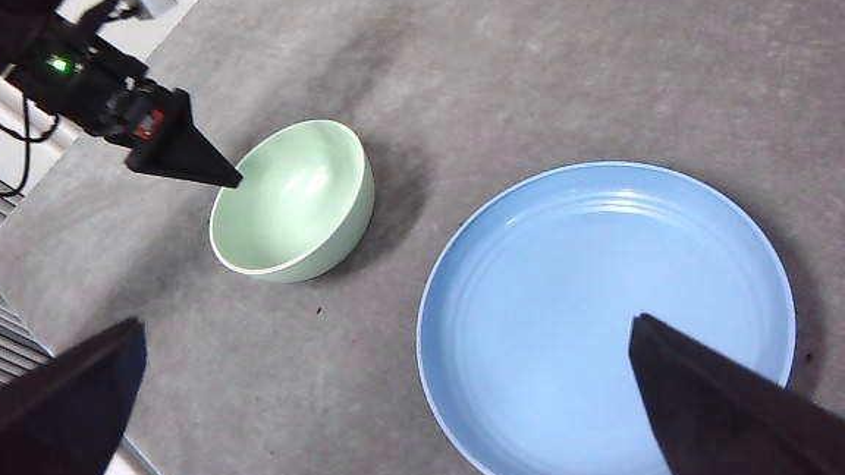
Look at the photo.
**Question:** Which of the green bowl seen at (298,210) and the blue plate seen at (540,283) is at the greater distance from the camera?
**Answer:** The green bowl.

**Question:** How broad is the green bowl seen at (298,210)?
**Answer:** 13 centimetres.

